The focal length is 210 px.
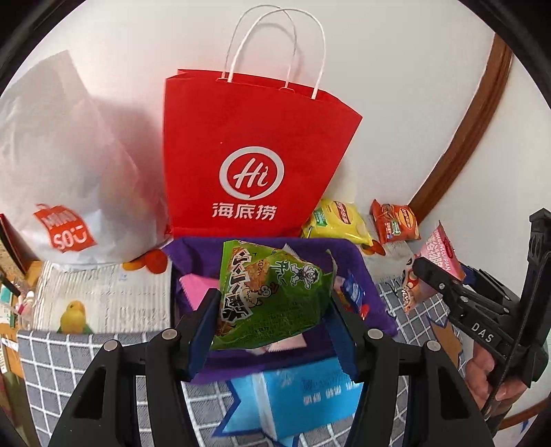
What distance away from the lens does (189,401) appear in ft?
0.62

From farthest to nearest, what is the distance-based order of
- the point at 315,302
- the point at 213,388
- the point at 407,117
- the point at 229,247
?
the point at 407,117, the point at 213,388, the point at 229,247, the point at 315,302

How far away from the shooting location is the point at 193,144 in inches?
8.28

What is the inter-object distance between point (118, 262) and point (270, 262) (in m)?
0.30

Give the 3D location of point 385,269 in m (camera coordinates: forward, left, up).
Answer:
(0.436, -0.264, -0.072)

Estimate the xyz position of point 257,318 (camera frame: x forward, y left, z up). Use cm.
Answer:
(9.7, 0.7, -3.8)

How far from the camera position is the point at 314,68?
0.24 meters

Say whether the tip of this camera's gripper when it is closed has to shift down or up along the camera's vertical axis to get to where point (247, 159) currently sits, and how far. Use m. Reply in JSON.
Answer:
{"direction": "up", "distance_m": 0.132}

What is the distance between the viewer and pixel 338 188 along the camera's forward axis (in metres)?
0.47

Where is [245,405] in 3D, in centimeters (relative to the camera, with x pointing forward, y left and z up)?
(20.5, 3.3, -21.0)

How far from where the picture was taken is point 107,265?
27.3cm

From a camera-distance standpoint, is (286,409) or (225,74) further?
(225,74)

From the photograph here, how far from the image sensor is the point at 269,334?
0.318 feet

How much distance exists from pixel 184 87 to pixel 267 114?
9.4 centimetres

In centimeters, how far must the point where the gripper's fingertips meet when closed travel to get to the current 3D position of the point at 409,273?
14.7

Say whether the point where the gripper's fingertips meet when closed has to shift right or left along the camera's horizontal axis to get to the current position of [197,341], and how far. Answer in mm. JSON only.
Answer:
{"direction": "left", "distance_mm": 29}

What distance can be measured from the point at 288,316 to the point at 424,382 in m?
0.07

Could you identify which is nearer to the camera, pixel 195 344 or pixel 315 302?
pixel 195 344

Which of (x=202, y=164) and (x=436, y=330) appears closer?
(x=202, y=164)

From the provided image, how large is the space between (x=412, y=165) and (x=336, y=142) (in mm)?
385

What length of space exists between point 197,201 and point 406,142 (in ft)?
1.57

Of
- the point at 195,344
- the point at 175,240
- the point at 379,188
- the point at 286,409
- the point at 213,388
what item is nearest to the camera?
the point at 195,344

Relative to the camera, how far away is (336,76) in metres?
0.26

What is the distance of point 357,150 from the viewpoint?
39.5 cm

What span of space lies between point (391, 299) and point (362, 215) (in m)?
0.28

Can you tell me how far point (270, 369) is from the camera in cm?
20.9

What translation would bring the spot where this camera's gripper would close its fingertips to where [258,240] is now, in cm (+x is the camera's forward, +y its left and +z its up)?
(22.1, 2.2, 3.2)
